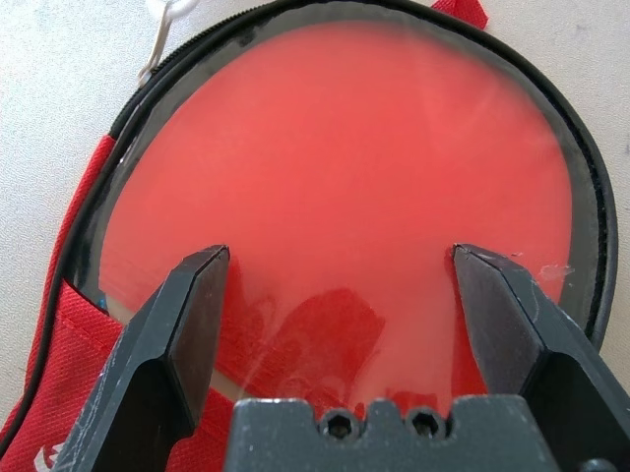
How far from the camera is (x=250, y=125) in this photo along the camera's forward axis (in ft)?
0.486

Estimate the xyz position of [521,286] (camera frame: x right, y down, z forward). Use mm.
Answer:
(50, 12, 92)

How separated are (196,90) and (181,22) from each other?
0.165ft

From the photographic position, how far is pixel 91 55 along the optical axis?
0.580 feet

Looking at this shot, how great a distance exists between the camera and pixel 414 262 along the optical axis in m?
0.135

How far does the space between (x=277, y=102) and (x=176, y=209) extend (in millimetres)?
56

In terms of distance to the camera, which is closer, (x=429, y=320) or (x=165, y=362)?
(x=165, y=362)

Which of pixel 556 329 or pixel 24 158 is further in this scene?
pixel 24 158

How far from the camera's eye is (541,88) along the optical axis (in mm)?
154

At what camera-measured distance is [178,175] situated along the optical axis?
0.145m

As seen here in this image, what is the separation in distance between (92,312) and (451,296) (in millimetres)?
123

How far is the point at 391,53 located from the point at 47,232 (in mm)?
156

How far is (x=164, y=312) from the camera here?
87 mm

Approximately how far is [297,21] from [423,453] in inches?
6.49

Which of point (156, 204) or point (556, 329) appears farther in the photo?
point (156, 204)

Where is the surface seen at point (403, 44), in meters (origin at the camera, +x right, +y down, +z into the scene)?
(0.039, -0.079, 0.159)

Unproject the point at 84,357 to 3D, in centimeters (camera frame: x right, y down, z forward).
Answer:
(-7.6, 4.1, 13.0)

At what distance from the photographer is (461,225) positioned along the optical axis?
13.7cm

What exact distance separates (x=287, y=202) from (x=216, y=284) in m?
0.044

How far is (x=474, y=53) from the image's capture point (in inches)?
6.23

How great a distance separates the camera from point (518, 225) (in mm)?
136
